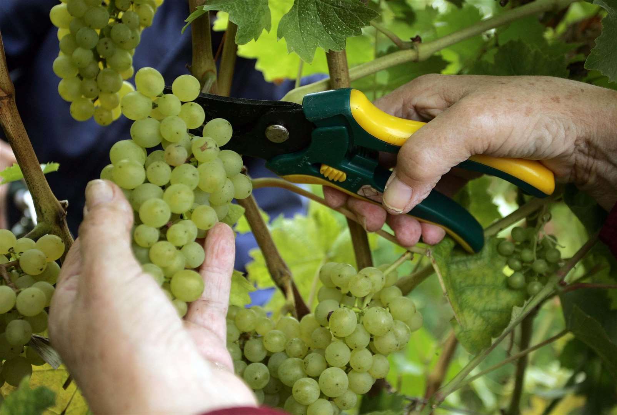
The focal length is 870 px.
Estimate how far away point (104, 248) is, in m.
0.345
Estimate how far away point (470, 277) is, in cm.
50.0
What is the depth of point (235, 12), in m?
0.419
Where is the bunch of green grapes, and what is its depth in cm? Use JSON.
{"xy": [174, 180], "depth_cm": 38.9}
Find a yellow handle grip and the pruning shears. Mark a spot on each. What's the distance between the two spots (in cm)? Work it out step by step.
Yellow handle grip: pixel (410, 126), depth ≈ 45.6 cm
Pruning shears: pixel (355, 152), depth ≈ 47.1 cm
Difference across the image ≈ 3.1 cm
Depth difference = 47.1 - 45.6 = 1.5 cm
Straight-line distance = sqrt(difference across the image^2 + depth difference^2) = sqrt(3.1^2 + 1.5^2) = 3.4 cm
